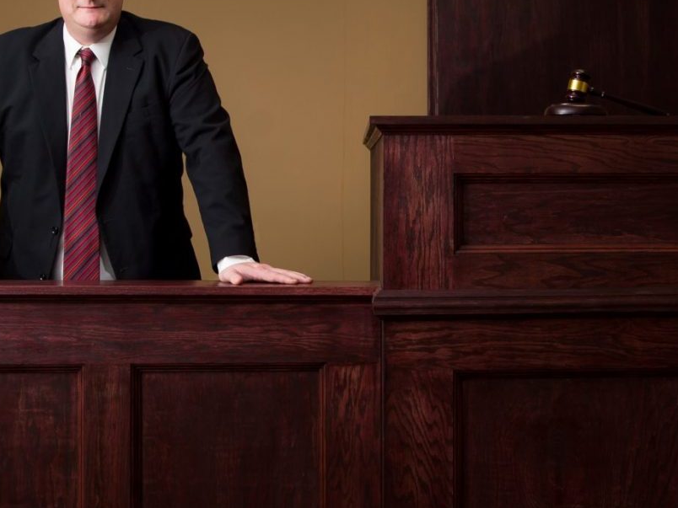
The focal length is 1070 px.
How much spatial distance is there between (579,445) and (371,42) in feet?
6.25

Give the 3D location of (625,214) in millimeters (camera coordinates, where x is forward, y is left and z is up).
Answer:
(1850, -502, 70)

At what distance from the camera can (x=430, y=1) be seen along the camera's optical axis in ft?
11.2

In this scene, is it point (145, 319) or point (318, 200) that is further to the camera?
point (318, 200)

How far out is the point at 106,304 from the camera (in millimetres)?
1862

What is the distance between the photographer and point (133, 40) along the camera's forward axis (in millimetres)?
2375

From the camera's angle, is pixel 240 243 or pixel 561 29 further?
pixel 561 29

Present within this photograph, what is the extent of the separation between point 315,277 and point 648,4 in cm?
142

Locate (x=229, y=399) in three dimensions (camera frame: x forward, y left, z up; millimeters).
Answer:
(1869, 190, -255)

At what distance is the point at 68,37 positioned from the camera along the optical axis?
7.85ft

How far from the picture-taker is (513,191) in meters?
1.85

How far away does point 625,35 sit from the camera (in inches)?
137

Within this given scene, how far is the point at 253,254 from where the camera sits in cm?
218

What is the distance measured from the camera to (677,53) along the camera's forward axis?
137 inches

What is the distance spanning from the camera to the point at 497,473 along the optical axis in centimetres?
185

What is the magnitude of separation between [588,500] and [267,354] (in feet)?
2.02

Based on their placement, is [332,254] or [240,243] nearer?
[240,243]

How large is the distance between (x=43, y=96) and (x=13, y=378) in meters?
0.72

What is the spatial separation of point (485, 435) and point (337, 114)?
1784 millimetres

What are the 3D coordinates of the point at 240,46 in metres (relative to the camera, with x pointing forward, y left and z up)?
(3.42, 0.31, 0.66)

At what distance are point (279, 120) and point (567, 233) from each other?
1741 mm
